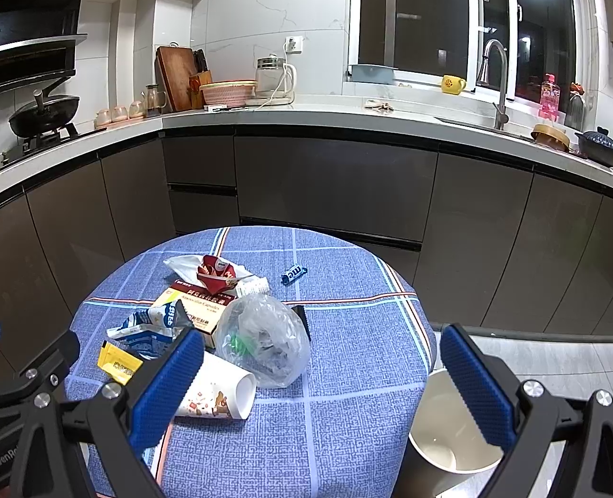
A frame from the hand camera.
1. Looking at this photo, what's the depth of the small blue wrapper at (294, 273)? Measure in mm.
~481 millimeters.
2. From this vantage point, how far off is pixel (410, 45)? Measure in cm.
~116.5 centimeters.
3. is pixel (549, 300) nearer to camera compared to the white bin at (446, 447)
No.
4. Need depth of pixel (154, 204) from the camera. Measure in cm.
~109.3 centimeters.
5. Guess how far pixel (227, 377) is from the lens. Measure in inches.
~10.5 inches.
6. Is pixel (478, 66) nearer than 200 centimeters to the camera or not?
Yes.
